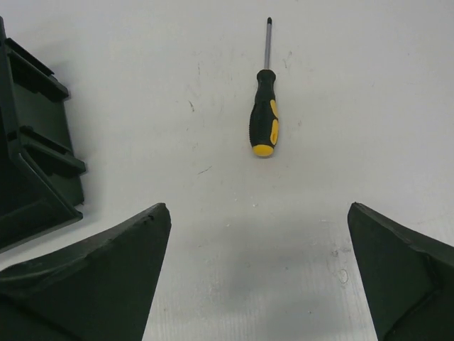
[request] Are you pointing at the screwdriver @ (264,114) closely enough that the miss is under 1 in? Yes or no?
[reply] No.
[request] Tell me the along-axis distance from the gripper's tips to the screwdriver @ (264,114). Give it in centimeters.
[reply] 12.7 cm.
